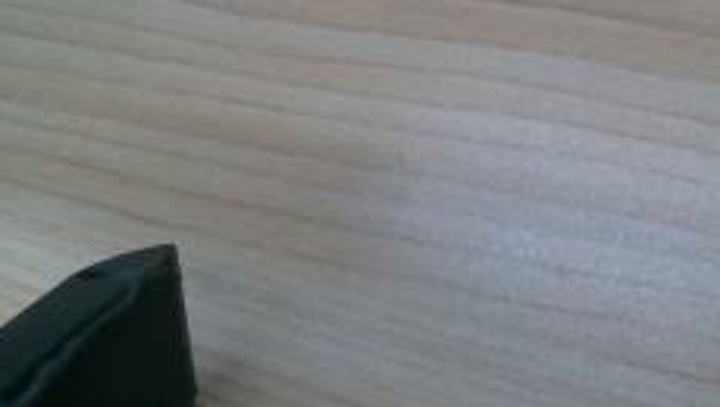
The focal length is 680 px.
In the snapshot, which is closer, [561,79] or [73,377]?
[73,377]

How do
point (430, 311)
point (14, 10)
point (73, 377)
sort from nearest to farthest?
point (73, 377), point (430, 311), point (14, 10)

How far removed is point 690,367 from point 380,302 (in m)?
0.052

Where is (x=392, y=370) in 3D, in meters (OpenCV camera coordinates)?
(0.006, 0.027, 0.110)

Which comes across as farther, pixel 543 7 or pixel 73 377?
pixel 543 7

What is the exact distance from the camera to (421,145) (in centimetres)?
12.7

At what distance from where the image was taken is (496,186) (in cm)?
12.1

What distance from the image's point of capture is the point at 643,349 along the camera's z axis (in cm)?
10.5

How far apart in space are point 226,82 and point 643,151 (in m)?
0.081

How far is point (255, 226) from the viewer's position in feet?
0.409

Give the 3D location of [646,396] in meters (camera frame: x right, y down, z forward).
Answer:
(0.045, 0.031, 0.102)

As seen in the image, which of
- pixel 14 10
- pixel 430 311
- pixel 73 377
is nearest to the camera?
pixel 73 377

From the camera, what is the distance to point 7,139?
13.9 cm

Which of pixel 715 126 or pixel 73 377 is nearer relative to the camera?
pixel 73 377

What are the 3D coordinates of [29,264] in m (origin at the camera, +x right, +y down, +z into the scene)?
(-0.057, 0.011, 0.127)

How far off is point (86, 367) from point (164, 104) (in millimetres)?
77

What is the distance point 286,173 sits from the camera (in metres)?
0.128

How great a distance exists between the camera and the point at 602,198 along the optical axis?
11.7 centimetres

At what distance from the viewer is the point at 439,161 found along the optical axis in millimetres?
125

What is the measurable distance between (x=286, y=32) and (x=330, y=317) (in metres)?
0.060

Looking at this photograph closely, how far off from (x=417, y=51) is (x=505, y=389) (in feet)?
0.221

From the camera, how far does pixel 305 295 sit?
11.8 centimetres
